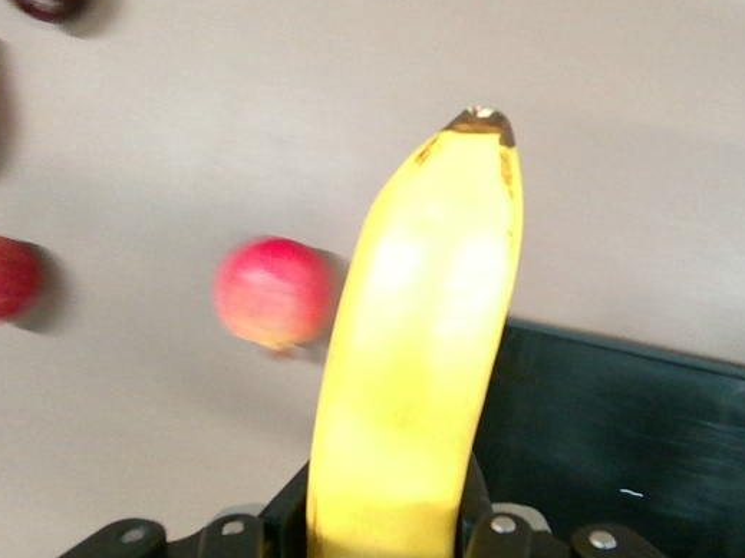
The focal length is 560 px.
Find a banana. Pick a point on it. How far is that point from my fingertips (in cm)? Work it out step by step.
Where the fingertips would meet: at (390, 499), depth: about 16.4 cm
Banana: at (414, 367), depth: about 11.3 cm
Forward = object depth - fingertip depth = 11.3 - 16.4 = -5.1 cm
Right of the fingertips: about 0.8 cm
Down from the fingertips: about -4.6 cm
Total distance = sqrt(forward^2 + right^2 + down^2) = sqrt((-5.1)^2 + 0.8^2 + (-4.6)^2) = 6.9 cm
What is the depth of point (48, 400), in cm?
47.6
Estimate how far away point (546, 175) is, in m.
0.406
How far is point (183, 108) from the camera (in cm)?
44.1
